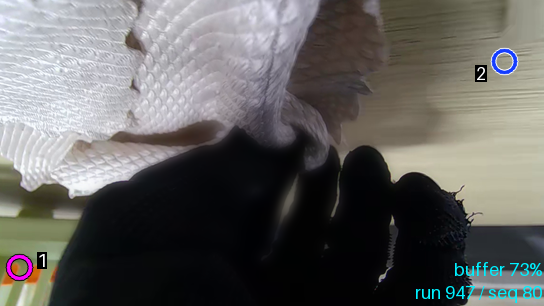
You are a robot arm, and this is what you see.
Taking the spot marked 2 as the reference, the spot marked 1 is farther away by 4.8 inches.
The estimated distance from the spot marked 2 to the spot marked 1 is 13.1 inches.
